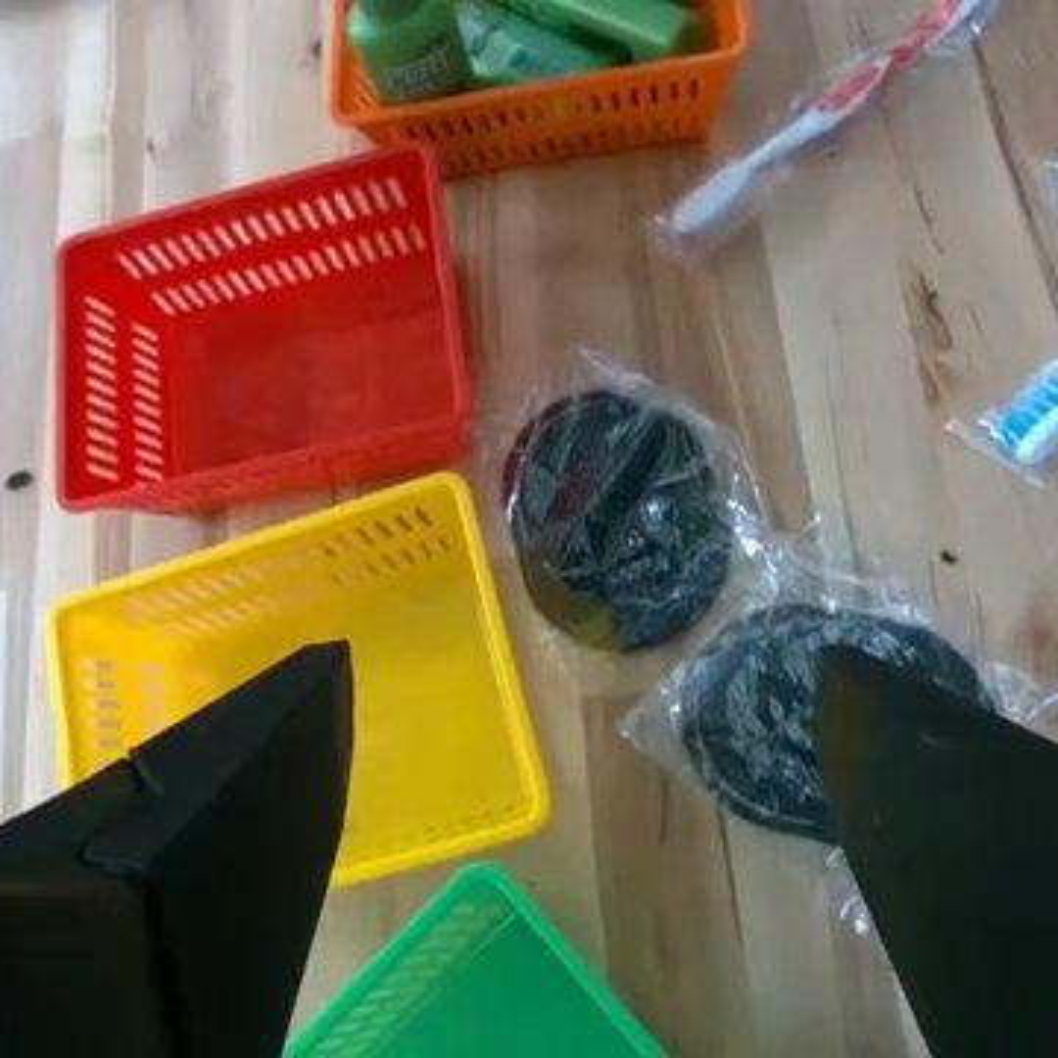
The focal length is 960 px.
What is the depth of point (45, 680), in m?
0.379
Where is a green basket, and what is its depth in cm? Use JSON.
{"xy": [477, 985], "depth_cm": 31.2}
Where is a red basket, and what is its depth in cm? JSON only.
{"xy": [263, 357], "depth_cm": 39.6}
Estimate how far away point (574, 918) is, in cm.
31.4
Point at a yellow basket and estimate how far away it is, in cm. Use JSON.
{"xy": [365, 574], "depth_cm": 34.7}
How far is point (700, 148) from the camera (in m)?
0.377
